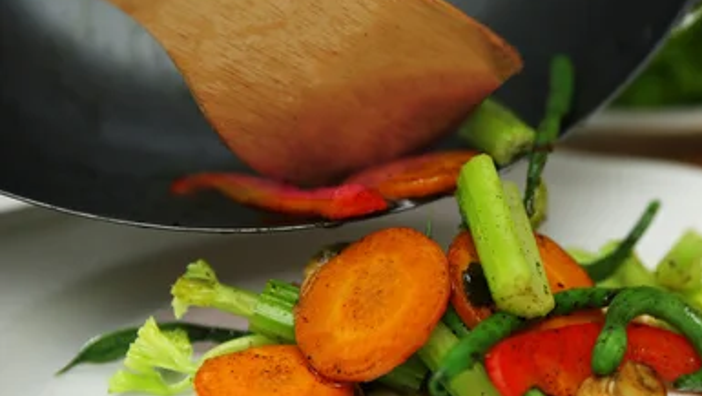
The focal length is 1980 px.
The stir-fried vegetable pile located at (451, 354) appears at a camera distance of 45.1 centimetres.
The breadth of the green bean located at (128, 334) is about 0.8 centimetres.
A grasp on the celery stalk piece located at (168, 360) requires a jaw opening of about 1.8 centimetres.
